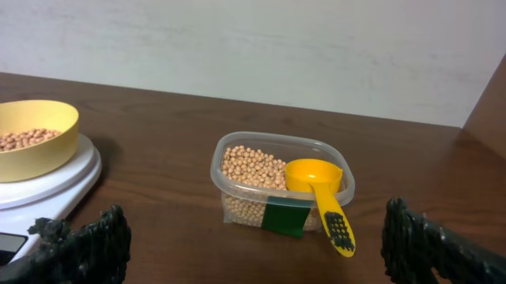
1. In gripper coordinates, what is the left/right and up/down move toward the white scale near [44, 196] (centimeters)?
left 21.6 cm, down 9.2 cm
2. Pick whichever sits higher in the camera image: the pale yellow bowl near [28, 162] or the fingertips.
the pale yellow bowl near [28, 162]
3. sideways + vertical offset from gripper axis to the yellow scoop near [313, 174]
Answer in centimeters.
right 7.5 cm, down 9.5 cm
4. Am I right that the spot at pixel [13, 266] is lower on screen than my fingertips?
yes
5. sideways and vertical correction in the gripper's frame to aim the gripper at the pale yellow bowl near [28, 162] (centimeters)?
left 22.0 cm, down 5.2 cm
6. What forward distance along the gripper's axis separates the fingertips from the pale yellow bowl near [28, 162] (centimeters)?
14.6 cm
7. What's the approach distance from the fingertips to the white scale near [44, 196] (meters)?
0.143 m
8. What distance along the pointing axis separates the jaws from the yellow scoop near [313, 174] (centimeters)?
19.3 cm
